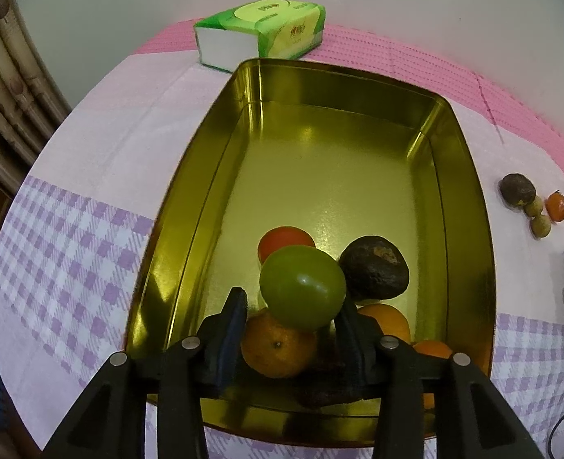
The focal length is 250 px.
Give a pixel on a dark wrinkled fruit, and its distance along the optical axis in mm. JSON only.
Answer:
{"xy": [375, 268], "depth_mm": 120}

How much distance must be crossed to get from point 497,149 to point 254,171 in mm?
276

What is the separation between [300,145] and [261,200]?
56 millimetres

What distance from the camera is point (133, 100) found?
0.23m

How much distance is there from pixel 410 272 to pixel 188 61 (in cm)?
33.9

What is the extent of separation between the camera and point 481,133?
0.21 metres

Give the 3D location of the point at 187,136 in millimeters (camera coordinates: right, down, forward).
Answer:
(-82, -80, 196)

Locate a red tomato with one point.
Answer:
(285, 240)

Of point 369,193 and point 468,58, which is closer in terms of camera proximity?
point 369,193

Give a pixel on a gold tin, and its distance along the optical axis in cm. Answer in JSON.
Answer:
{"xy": [193, 181], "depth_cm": 14.0}

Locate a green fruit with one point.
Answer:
(302, 286)

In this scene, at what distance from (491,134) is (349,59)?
203mm

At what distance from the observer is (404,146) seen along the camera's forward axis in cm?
19.1

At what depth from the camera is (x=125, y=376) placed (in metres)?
0.05

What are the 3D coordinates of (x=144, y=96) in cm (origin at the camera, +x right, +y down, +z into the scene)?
(-15.8, -15.1, 22.9)

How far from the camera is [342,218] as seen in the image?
164 mm

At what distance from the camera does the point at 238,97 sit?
0.589 feet

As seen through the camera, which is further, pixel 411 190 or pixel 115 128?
pixel 115 128

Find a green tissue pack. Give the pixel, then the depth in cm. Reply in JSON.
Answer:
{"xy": [263, 32], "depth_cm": 18.0}

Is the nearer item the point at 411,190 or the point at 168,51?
the point at 411,190

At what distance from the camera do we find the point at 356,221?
0.534 feet

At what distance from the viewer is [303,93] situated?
19.6cm
